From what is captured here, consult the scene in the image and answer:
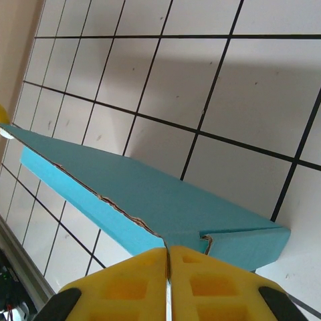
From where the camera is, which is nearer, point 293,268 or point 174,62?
point 293,268

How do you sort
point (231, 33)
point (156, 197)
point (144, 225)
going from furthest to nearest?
point (231, 33), point (156, 197), point (144, 225)

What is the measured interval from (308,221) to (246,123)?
0.317 feet

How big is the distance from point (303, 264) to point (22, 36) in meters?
0.76

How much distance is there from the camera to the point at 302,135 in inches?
8.21

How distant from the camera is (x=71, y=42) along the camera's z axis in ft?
1.57

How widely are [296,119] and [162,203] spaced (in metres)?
0.14

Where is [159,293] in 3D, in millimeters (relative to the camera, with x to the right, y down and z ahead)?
(0, 31, 61)

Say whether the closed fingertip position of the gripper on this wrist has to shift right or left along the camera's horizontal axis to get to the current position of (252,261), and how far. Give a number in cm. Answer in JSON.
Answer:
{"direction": "right", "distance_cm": 5.7}

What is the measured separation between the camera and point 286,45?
0.23 metres

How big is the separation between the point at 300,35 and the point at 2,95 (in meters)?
0.69

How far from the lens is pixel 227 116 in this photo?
254 millimetres

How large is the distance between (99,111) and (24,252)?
312 mm

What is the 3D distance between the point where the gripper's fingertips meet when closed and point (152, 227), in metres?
0.02

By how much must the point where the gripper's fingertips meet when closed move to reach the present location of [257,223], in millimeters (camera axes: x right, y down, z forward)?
(66, 9, 93)

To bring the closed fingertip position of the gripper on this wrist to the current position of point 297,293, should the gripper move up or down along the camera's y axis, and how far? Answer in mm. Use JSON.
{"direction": "down", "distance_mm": 65}

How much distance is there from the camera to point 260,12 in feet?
0.81

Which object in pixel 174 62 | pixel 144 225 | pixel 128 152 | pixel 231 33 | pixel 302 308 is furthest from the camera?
pixel 128 152

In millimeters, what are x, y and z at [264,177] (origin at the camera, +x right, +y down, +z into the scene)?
(88, 15, 223)

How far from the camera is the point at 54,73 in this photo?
505 mm

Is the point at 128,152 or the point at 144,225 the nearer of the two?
the point at 144,225

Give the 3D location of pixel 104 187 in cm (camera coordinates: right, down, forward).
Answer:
(-3.2, 1.5, 15.1)

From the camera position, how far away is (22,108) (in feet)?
1.93

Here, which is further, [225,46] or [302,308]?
[225,46]

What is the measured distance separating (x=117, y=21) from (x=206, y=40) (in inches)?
7.00

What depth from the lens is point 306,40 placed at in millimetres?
216

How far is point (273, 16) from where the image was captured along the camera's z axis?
0.779 ft
